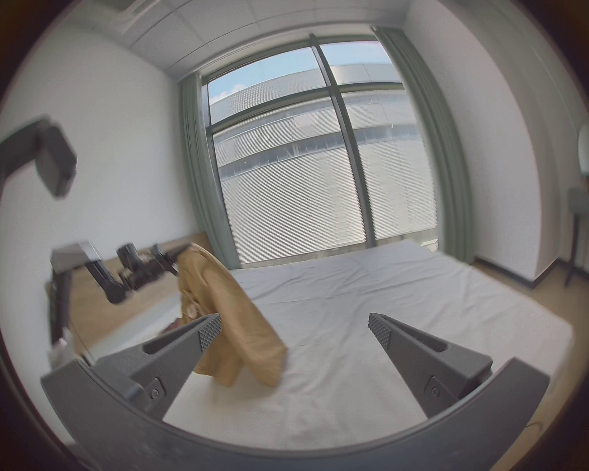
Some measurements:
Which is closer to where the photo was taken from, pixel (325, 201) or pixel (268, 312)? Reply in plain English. Comparing pixel (325, 201) and pixel (268, 312), the smaller distance from the camera belongs to pixel (268, 312).
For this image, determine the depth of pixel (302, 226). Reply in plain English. The camera sees pixel (302, 226) at a depth of 1.57 metres.
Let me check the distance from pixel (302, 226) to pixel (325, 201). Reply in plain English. Measured in 3D, the distance from pixel (302, 226) to pixel (325, 201) is 0.33 metres.
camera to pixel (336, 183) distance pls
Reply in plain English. Relative to the camera, pixel (336, 183) sits at a depth of 1.47 metres.
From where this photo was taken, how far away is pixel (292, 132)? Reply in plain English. Looking through the camera, pixel (292, 132) is about 1.45 metres away.
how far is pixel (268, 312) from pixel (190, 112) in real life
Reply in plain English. Taking depth into account, pixel (190, 112) and pixel (268, 312) are 2.14 metres apart.
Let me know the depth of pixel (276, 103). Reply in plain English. Measured from the camera, pixel (276, 103) is 1.36 metres away.
